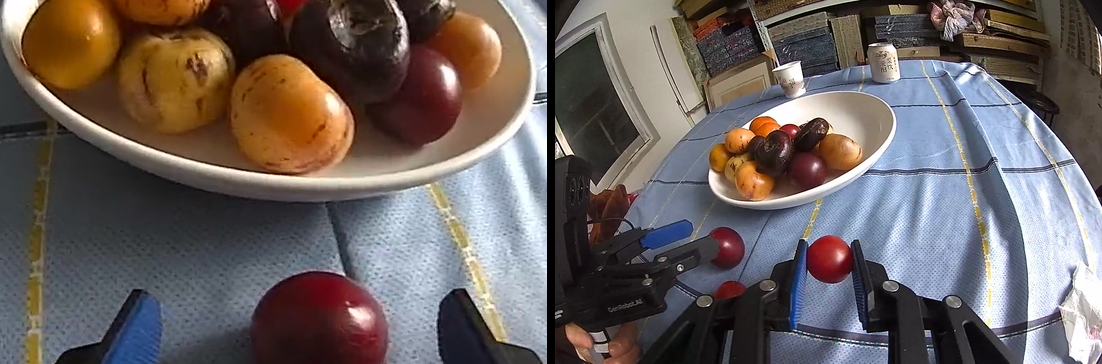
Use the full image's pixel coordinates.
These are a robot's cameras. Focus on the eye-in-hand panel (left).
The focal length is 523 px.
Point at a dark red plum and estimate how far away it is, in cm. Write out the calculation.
Pixel: (320, 341)
Edges: (253, 357), (386, 324)
Apparent span = sqrt((386 - 253)^2 + (357 - 324)^2) = 137 px
Actual span: about 3.6 cm
Depth = focal length * actual span / apparent span = 523 * 3.6 / 137 = 13.7 cm
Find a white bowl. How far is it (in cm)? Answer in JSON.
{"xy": [510, 84], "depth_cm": 22.3}
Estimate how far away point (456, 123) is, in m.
0.214
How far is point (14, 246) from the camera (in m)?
0.160
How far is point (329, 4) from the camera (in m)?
0.177
